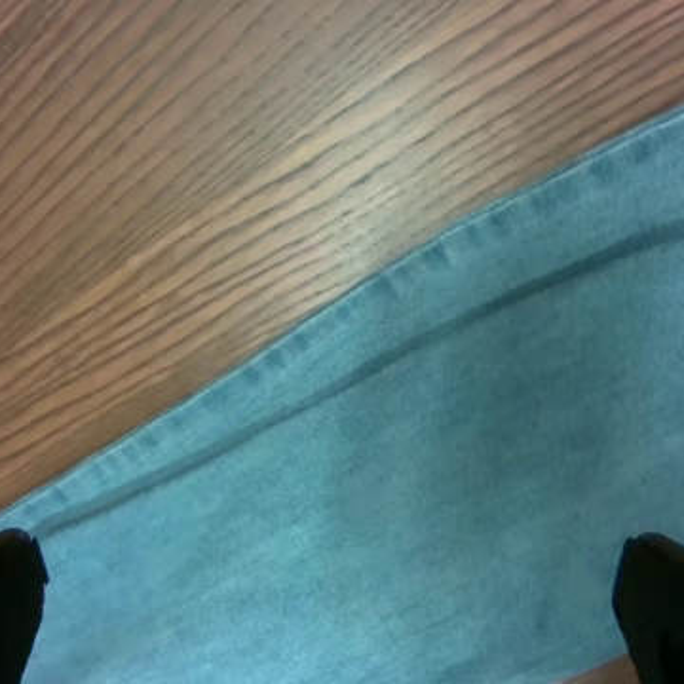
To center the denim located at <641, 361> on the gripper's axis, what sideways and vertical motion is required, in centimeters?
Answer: 12.7 cm right / 4.2 cm down.
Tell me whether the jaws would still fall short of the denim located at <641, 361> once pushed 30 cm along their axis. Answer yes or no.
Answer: No.
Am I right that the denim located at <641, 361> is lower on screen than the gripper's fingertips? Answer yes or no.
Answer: No.
